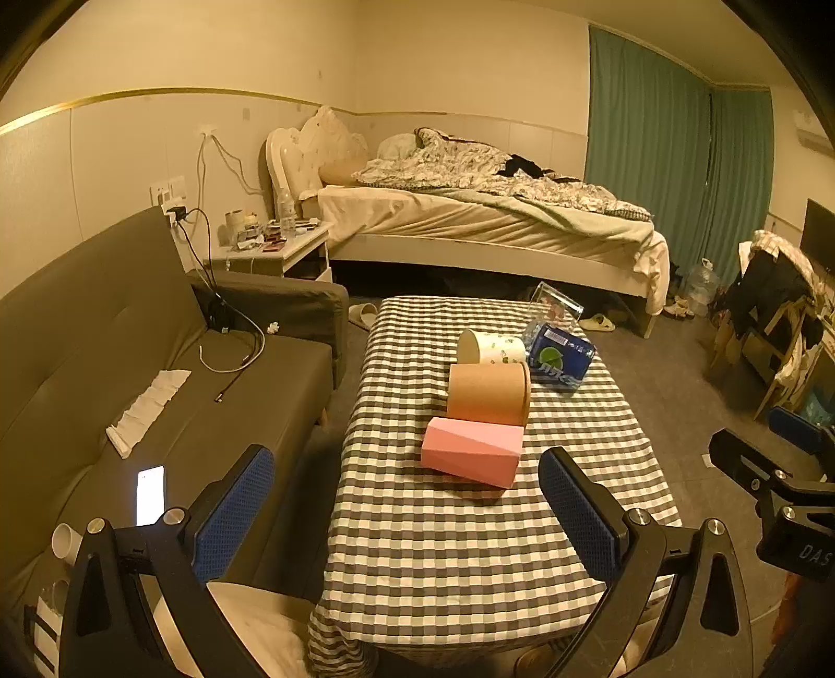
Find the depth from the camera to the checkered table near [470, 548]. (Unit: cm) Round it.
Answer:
Its depth is about 25 centimetres.
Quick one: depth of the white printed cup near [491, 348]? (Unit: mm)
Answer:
408 millimetres.
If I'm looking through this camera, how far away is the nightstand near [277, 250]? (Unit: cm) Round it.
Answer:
It's roughly 104 centimetres from the lens.
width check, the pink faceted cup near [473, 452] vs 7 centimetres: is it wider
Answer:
no
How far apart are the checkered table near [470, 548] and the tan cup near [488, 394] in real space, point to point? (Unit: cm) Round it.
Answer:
Close to 16 centimetres.
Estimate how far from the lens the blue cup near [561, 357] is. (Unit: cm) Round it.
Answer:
The blue cup near [561, 357] sits about 42 centimetres away.
